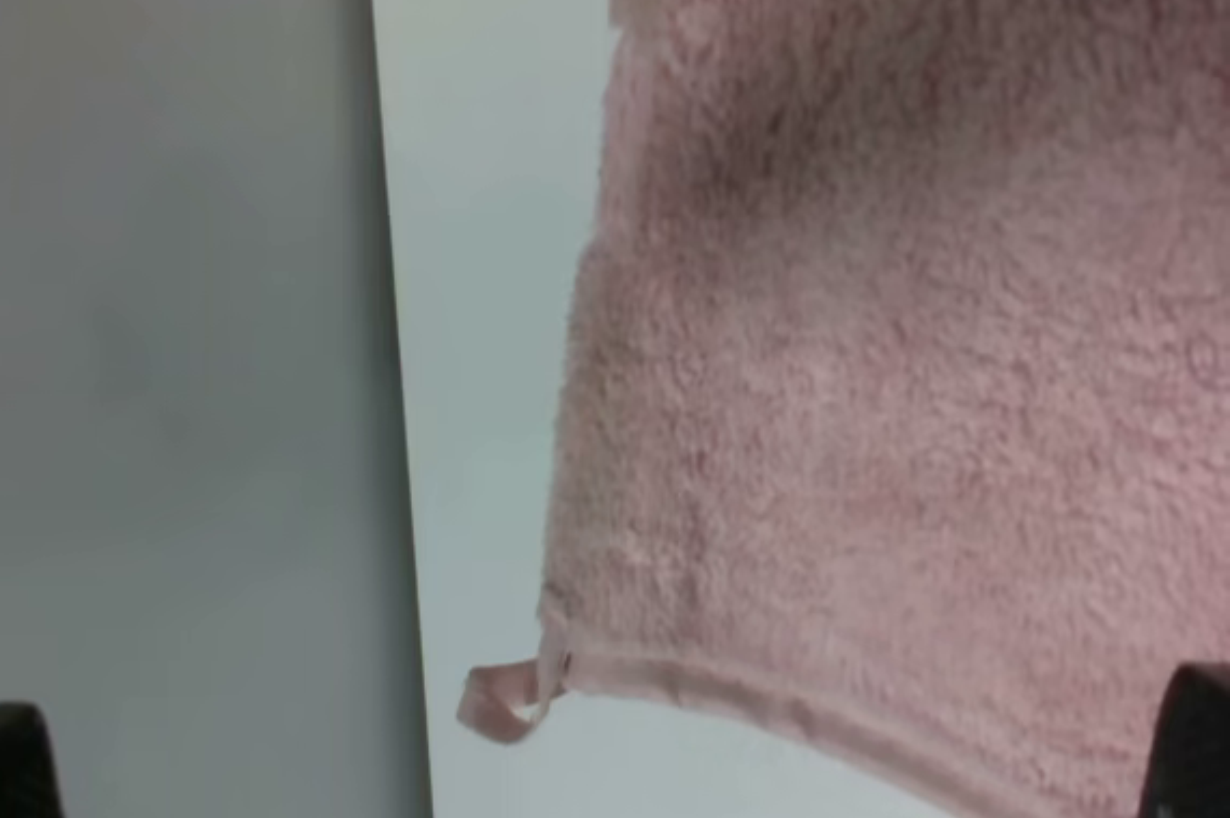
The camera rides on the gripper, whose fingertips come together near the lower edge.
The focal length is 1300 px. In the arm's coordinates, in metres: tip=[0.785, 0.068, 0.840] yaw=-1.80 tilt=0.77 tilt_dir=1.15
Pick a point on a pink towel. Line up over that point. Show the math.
Pink towel: pixel (892, 498)
Spot straight below the gripper: (898, 610)
Gap right in the image: about -0.001 m
Gap up in the image: about 0.015 m
Image right, in the arm's axes = (cos(yaw), sin(yaw)) = (cos(-1.80), sin(-1.80)) = (-0.227, -0.974)
Image up, in the arm's axes = (-sin(yaw), cos(yaw)) = (0.974, -0.227)
Move = gap right * image right + gap up * image up = -0.001 * (-0.227, -0.974) + 0.015 * (0.974, -0.227) = (0.015, -0.002) m
Target = tip + move = (0.785, 0.068) + (0.015, -0.002) = (0.800, 0.066) m
Distance to move = sqrt(0.015^2 + (-0.002)^2) = 0.015 m
Lined up to begin with (within 0.02 m)? 0.015 < 0.02, so yes
